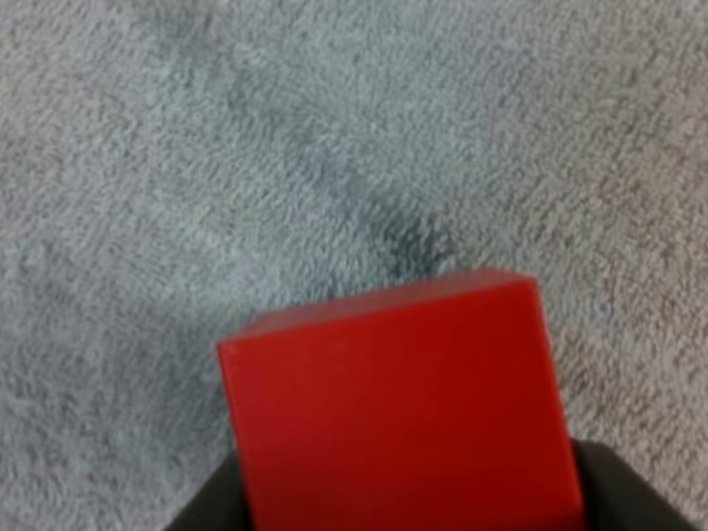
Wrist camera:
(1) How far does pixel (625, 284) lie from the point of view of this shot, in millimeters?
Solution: That's 198 mm.
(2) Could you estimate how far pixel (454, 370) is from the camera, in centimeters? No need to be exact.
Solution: Estimated at 9 cm.
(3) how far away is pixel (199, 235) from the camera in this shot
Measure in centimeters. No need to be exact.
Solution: The camera is 19 cm from pixel (199, 235).
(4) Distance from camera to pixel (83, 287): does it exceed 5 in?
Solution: Yes
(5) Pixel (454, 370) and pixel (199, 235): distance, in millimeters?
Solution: Estimated: 117 mm.
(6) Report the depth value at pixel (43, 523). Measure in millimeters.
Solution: I'd estimate 198 mm.
